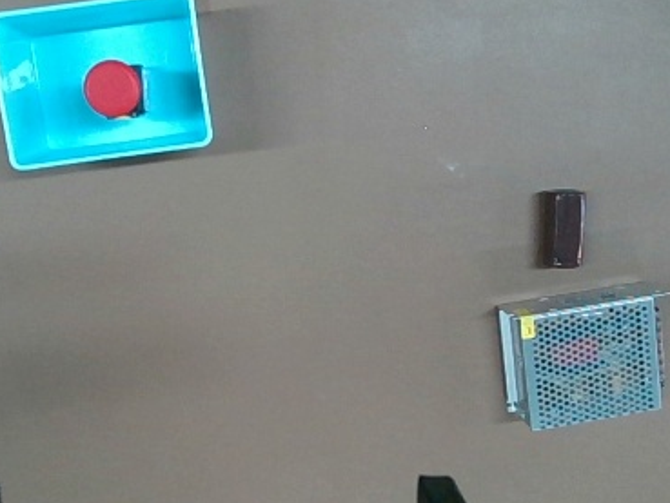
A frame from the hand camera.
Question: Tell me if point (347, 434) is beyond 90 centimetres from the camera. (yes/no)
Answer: No

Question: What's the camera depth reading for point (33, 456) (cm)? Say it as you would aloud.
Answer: Fifty-eight centimetres

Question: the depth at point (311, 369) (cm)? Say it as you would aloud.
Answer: Sixty centimetres

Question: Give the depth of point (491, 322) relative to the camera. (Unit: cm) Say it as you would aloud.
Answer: Sixty-one centimetres

